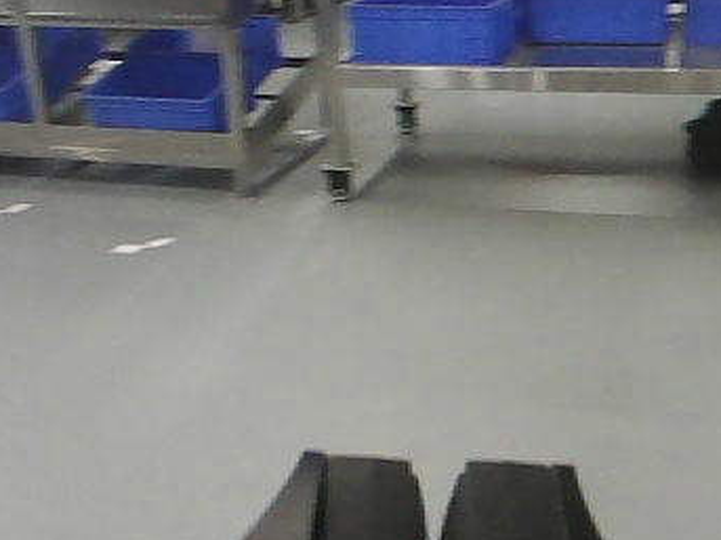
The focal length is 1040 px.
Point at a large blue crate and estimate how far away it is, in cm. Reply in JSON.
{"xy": [568, 7], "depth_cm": 294.3}
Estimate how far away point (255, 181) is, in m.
3.077
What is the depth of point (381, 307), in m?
2.275
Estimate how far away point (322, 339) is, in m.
2.150
